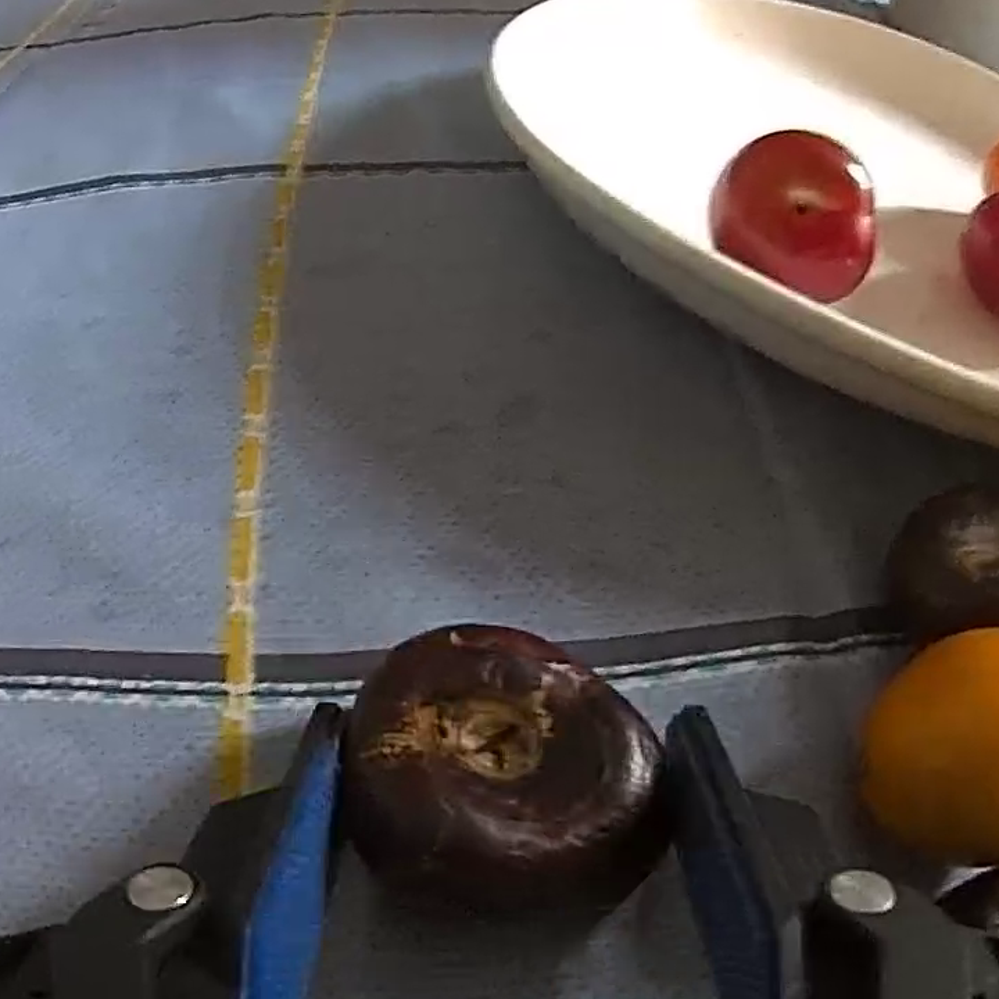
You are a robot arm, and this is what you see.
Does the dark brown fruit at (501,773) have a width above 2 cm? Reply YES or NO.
YES
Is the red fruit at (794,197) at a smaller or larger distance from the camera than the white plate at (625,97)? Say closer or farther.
closer
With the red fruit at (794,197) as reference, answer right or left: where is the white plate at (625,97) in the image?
left
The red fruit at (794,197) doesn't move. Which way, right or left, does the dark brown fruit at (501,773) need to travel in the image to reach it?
right
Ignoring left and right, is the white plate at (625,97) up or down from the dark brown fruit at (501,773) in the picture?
up
